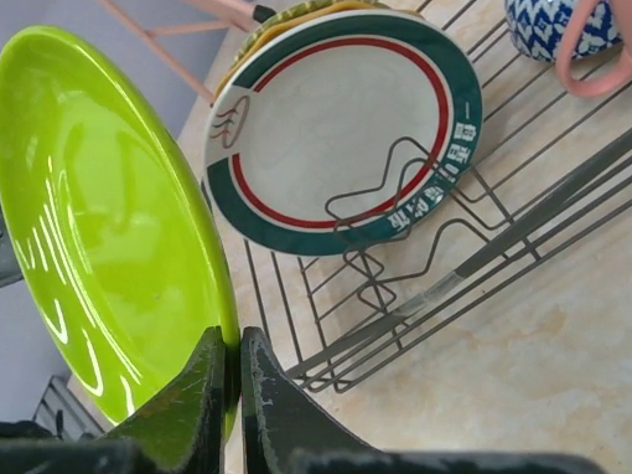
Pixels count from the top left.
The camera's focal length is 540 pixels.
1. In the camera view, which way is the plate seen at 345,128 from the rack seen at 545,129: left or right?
left
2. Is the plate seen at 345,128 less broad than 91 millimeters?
No.
